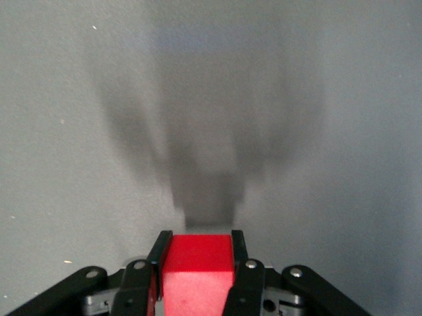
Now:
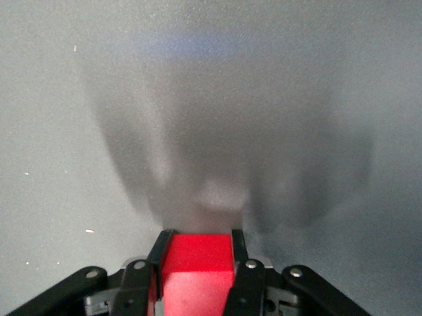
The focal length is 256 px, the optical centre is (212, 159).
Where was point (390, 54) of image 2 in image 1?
[285, 126]
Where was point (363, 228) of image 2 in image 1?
[282, 243]
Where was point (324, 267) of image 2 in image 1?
hidden
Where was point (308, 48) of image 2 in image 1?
[232, 122]
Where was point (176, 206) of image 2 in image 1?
[141, 236]
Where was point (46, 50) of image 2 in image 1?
[37, 122]
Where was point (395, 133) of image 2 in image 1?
[294, 176]
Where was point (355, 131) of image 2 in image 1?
[269, 175]
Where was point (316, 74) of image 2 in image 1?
[239, 139]
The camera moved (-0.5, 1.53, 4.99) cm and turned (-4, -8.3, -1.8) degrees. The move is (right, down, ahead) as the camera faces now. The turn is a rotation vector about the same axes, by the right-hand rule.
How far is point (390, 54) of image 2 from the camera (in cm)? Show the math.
Same point in image 1: (285, 126)
Lens distortion: small
Corrected for the turn = (285, 126) rotated by (4, 8.3, 1.8) degrees = (330, 108)
Parallax in x = 330 − 390 = -60 px
Pixels from centre = 330 − 212 = 118 px
Depth = (focal length × move right − pixels from centre × move ahead) / parallax = (256 × (-0.5) − 118 × 4.99) / (-60) = (-128 − 588.82) / (-60) = -716.82 / (-60) = 11.9 cm
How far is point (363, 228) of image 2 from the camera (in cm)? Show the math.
Same point in image 1: (282, 243)
Lens distortion: small
Corrected for the turn = (282, 243) rotated by (4, 8.3, 1.8) degrees = (319, 230)
Parallax in x = 319 − 363 = -44 px
Pixels from centre = 319 − 212 = 107 px
Depth = (focal length × move right − pixels from centre × move ahead) / parallax = (256 × (-0.5) − 107 × 4.99) / (-44) = (-128 − 533.93) / (-44) = -661.93 / (-44) = 15.0 cm
